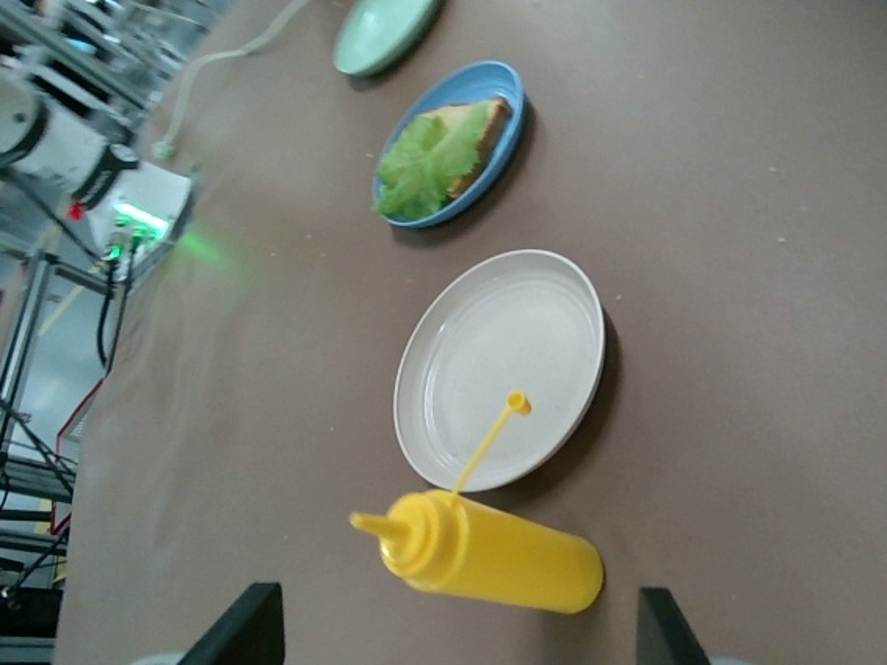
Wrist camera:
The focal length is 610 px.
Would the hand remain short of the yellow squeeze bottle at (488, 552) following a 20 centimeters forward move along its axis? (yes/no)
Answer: No
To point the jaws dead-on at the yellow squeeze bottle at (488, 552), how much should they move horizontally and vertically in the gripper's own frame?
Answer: Right: 0.4 centimeters and down: 3.9 centimeters
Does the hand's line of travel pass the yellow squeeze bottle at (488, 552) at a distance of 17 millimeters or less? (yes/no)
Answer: No
